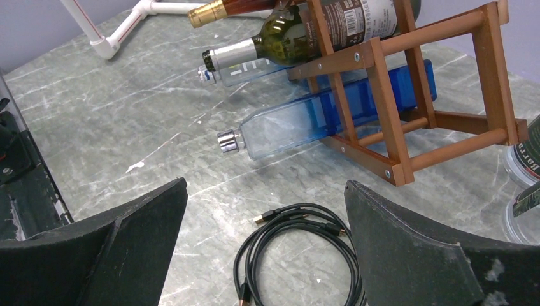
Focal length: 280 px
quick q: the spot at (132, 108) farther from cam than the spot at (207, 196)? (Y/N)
Y

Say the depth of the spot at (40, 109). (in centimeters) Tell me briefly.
The spot at (40, 109) sits about 58.8 cm away.

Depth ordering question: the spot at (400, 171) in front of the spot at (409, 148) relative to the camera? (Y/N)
Y

